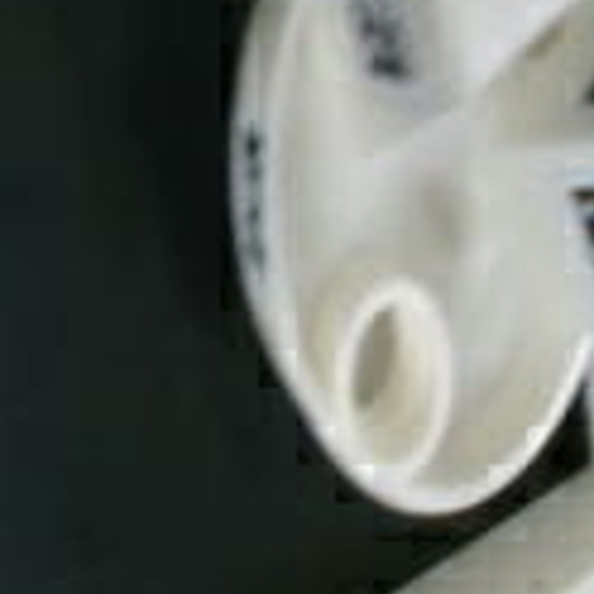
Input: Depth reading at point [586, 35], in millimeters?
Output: 195 mm
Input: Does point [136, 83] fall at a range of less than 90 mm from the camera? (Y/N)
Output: N
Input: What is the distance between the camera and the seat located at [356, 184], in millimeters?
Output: 217 mm
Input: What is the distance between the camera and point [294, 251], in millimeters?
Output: 209 mm
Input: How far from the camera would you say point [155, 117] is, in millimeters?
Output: 201 mm
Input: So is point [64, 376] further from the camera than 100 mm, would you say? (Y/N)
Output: Y
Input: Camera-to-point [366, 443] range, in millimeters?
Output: 206 mm
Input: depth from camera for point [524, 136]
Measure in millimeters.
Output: 196 mm
